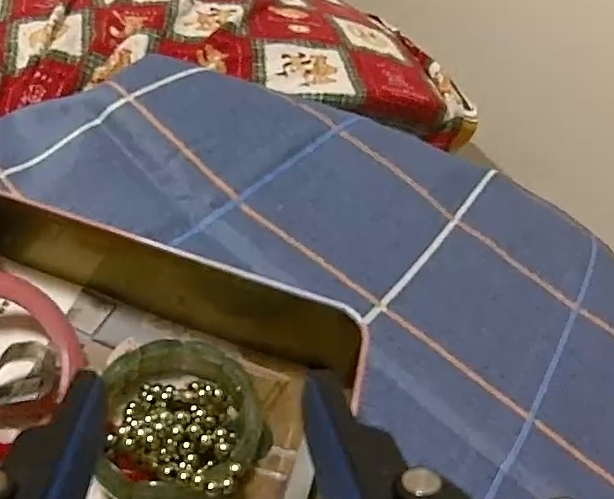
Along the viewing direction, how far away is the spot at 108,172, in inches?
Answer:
10.0
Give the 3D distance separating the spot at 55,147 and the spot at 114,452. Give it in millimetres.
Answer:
180
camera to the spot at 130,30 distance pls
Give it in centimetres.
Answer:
38.3
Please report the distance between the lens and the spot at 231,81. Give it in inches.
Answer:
12.5
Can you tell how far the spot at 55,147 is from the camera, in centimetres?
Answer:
25.4
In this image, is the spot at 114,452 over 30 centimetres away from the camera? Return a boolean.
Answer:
False
